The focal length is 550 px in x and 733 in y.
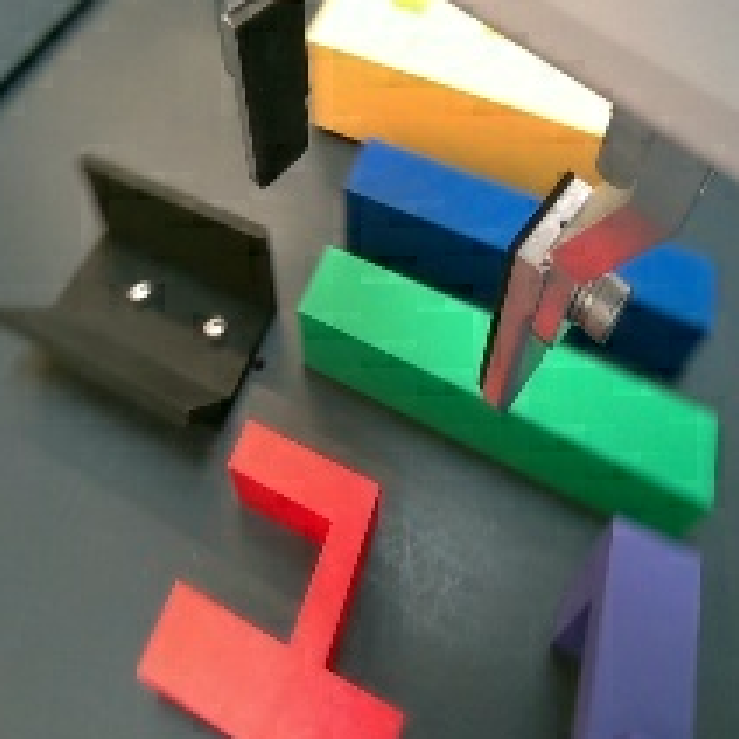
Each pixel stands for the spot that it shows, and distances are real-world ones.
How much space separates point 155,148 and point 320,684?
29.8cm

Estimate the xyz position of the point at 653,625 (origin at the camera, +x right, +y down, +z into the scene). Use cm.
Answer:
(9.5, 6.5, 18.6)

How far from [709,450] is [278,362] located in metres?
0.21

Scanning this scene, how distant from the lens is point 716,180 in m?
0.38

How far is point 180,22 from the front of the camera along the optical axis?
441mm

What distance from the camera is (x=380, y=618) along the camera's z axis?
24.9 centimetres

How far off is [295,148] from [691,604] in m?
0.18

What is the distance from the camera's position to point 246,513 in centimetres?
26.8

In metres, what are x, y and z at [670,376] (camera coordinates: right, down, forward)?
(0.167, 0.003, 0.307)

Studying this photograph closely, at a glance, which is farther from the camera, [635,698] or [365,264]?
[365,264]

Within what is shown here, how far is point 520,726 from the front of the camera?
0.763 ft

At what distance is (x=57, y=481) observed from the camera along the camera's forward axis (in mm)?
272

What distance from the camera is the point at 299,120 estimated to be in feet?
0.56

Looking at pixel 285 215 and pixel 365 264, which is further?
pixel 285 215

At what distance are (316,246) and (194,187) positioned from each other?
0.09 m

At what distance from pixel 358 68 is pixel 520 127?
0.340 ft

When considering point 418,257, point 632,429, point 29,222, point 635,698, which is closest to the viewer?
point 635,698

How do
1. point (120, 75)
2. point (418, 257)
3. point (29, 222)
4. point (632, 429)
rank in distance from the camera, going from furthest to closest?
point (120, 75) → point (29, 222) → point (418, 257) → point (632, 429)

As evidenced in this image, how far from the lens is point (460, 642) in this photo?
0.807ft

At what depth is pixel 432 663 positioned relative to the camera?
24.2 cm

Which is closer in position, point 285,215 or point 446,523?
point 446,523

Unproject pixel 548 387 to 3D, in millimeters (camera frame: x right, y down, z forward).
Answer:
(84, 6, 260)

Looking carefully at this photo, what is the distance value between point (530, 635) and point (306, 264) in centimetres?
19.8
